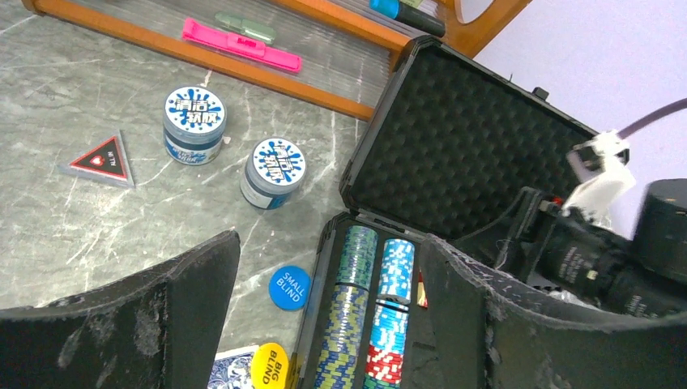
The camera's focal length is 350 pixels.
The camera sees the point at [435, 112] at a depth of 41 cm.
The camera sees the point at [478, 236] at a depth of 37 cm.
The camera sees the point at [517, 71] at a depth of 66 cm.
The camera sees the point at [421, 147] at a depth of 43 cm.
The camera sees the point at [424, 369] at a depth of 40 cm.
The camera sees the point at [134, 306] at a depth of 8 cm.
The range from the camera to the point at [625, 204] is 76 cm.
